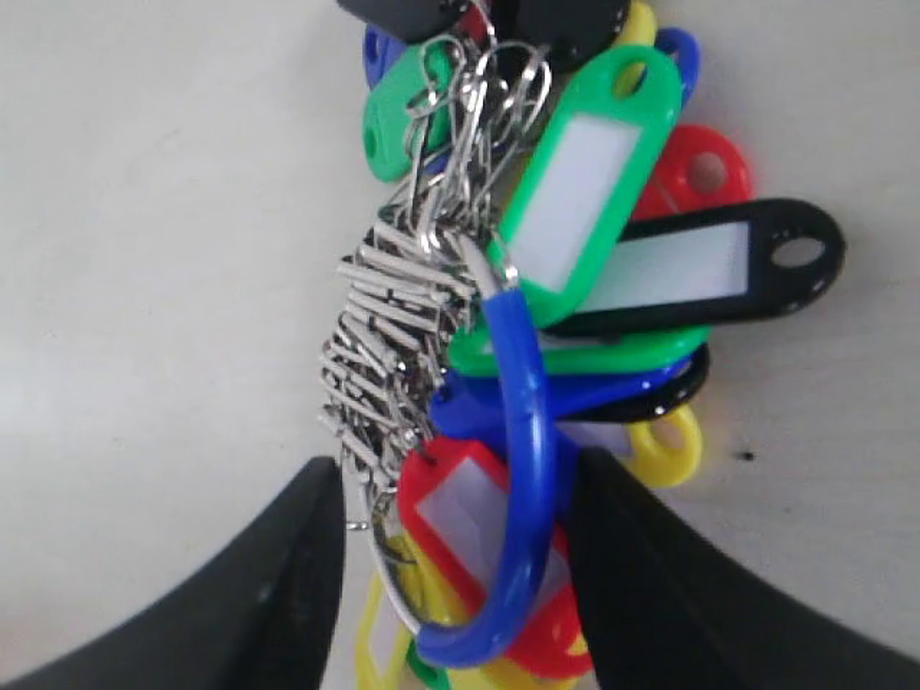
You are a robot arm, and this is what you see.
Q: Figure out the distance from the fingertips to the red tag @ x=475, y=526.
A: 0.5 centimetres
